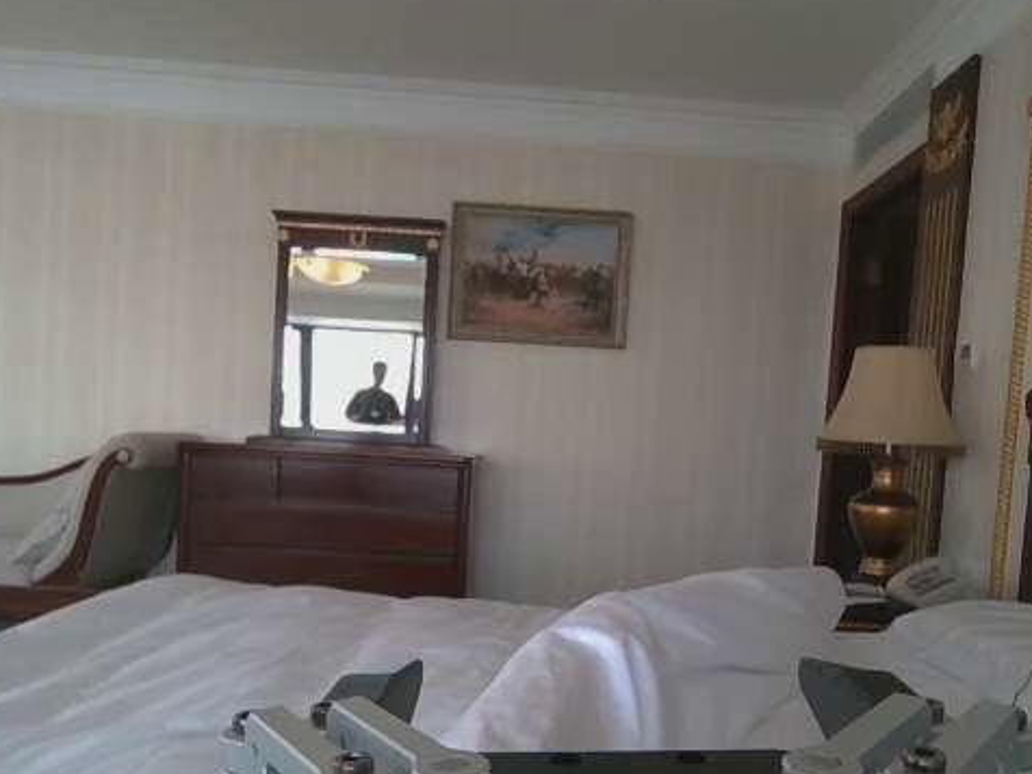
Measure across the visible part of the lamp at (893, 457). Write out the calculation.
Real size ~ 57.2 cm
Endpoints: (861, 347), (914, 528)
Size in pixels = sqrt((914 - 861)**2 + (528 - 347)**2) = 189 px
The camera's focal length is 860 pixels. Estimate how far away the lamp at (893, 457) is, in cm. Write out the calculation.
Depth = focal length * real size / size in pixels = 860 * 57.2 / 189 = 260.3 cm
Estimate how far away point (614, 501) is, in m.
3.892
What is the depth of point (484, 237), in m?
3.795
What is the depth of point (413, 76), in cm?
366.3
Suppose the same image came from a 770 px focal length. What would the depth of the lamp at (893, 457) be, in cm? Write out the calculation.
Depth = focal length * real size / size in pixels = 770 * 57.2 / 189 = 233.0 cm
